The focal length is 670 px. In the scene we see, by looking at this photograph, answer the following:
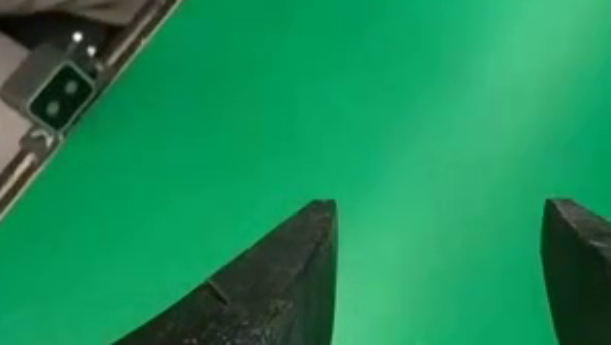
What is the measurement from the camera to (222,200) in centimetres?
46.3

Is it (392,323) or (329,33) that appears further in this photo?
(329,33)

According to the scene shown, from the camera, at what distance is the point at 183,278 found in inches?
17.68

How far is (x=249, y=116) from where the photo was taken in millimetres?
480

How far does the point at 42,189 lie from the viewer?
48.3 cm

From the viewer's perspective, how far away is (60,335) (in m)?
0.45

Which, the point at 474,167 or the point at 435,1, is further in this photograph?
the point at 435,1

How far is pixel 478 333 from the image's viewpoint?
0.41 meters

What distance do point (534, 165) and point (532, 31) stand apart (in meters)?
0.10

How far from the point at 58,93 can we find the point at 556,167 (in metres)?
0.34

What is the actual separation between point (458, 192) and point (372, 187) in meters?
0.06

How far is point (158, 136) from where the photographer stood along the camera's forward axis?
48.5 centimetres

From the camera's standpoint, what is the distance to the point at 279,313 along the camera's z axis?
0.07 metres

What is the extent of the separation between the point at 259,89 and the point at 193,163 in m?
0.07

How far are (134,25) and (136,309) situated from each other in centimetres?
21.1

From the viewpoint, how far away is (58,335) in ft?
1.47

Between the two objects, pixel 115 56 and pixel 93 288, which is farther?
pixel 115 56

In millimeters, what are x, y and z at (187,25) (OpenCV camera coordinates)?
(-87, -111, 511)

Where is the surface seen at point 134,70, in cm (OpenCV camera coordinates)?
(-12.3, -7.5, 50.4)

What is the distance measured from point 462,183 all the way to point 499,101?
0.07 metres

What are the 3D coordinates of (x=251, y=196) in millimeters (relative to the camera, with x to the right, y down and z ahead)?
(-35, 15, 461)
